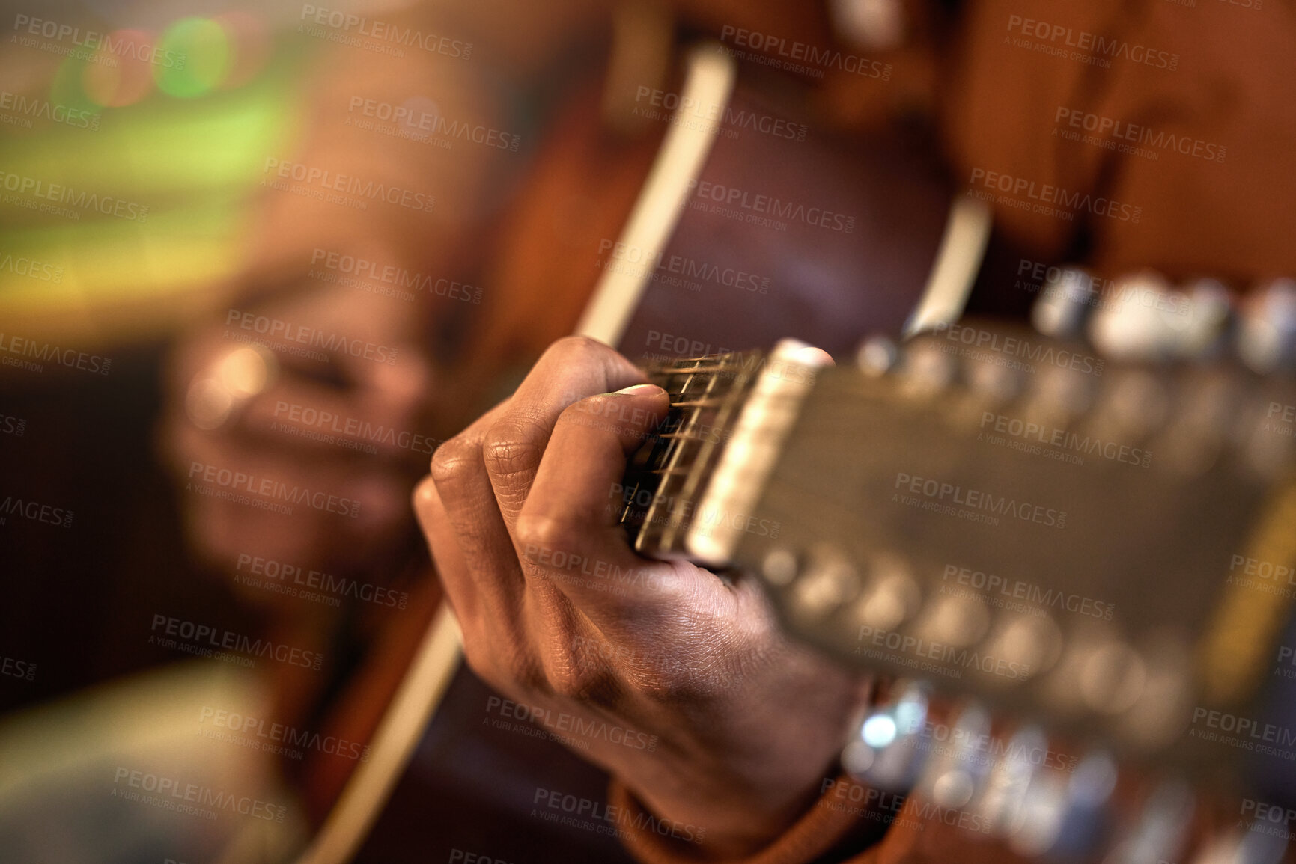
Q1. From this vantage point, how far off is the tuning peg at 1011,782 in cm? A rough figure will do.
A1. 20

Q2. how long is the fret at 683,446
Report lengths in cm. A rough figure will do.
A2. 4

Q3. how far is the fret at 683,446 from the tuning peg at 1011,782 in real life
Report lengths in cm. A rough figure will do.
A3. 10

